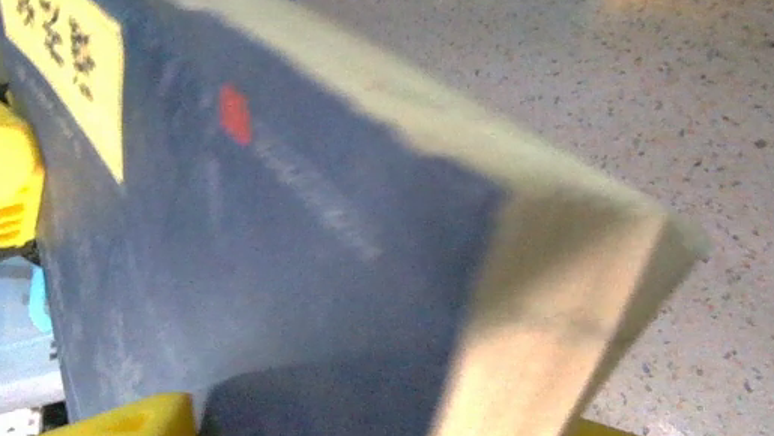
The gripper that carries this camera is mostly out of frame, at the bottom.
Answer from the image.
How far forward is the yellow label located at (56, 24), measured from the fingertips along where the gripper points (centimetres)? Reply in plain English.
In the gripper's forward direction, the gap from the tips to the yellow label located at (56, 24) measures 5.9 cm.
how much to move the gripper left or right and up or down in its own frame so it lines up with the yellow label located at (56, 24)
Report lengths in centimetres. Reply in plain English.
The sideways and vertical offset from the gripper's axis to the yellow label located at (56, 24) is 5.7 cm left and 5.1 cm up.
